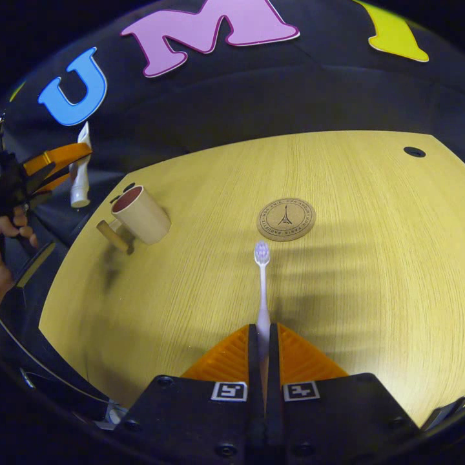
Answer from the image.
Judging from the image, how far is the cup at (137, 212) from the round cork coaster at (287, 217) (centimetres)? Around 25.5 centimeters, point to point.
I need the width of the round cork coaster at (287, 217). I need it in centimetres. Somewhere near 9.1 centimeters.
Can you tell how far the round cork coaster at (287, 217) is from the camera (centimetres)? Depth: 32.4 centimeters.
